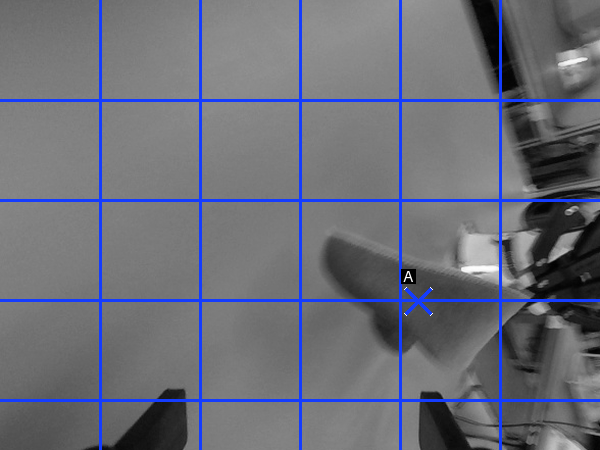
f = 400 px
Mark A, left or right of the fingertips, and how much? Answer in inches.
3.9 inches to the right
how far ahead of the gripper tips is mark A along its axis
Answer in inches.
around 9.2 inches
